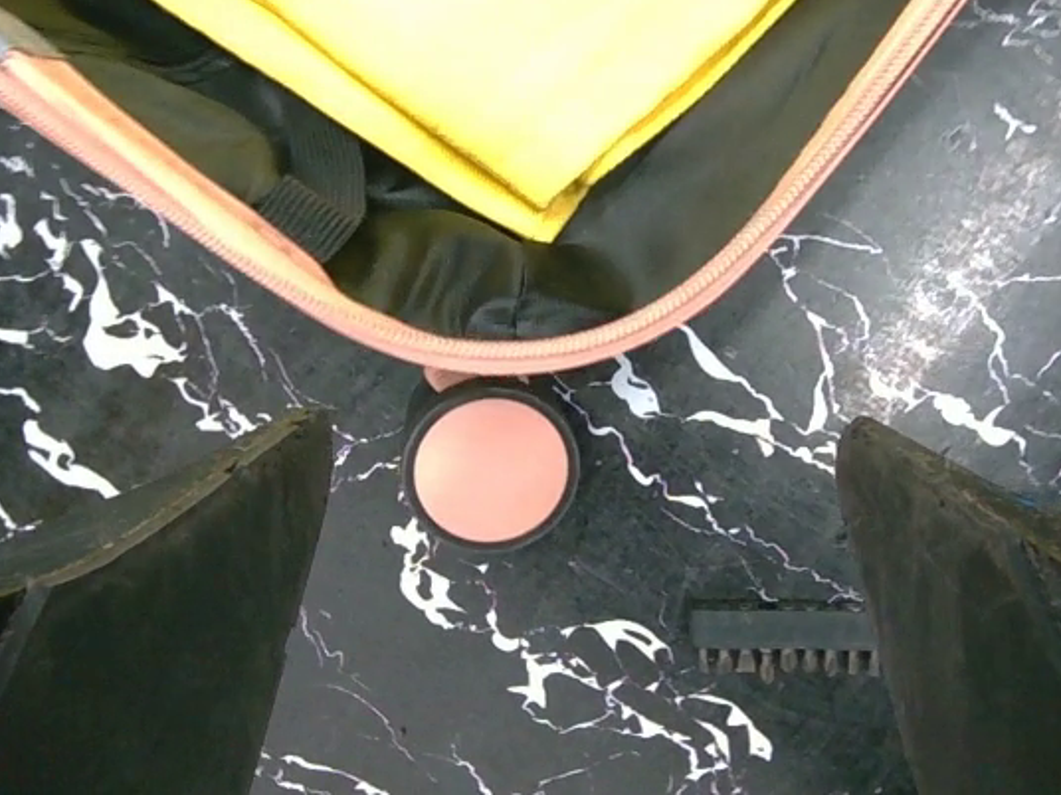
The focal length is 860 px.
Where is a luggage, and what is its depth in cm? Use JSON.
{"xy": [489, 301], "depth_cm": 22.3}
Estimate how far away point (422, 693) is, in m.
0.317
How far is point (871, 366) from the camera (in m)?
0.299
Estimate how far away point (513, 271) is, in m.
0.230
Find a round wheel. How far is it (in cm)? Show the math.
Location: (489, 467)
Endpoints: (402, 465), (578, 465)
Size in the image = 578 - 402 = 176 px
True size ~ 5.3 cm
Distance = focal length * true size / size in the image = 860 * 5.3 / 176 = 25.9 cm
